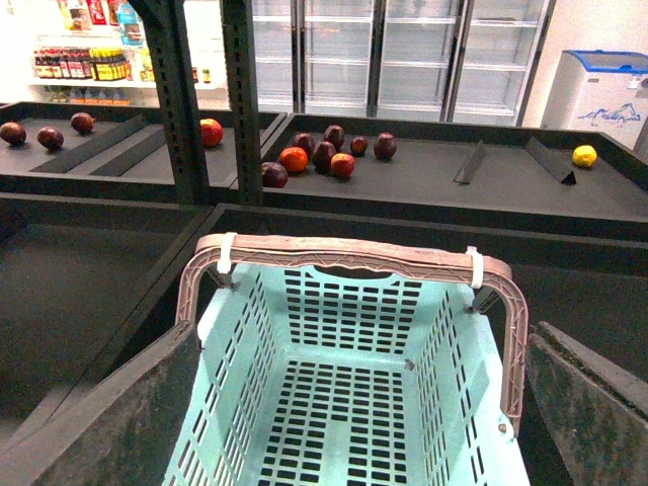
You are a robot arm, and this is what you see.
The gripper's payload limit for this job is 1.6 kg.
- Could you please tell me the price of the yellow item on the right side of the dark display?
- I'm sorry, but I can't tell its price from this photo.
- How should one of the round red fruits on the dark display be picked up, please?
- Please grip it gently around its sides so that it doesn't get bruised or roll away.
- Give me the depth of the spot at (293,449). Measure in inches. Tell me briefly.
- 19.1 inches or so.
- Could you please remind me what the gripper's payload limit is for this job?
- It is 1.6 kg.
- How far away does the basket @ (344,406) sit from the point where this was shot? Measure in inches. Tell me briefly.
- Somewhere near 21.1 inches.
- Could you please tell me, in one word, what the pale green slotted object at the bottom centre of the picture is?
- Basket
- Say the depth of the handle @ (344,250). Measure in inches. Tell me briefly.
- Estimated at 13.1 inches.
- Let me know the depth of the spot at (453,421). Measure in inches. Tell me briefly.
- I'd estimate 15.8 inches.
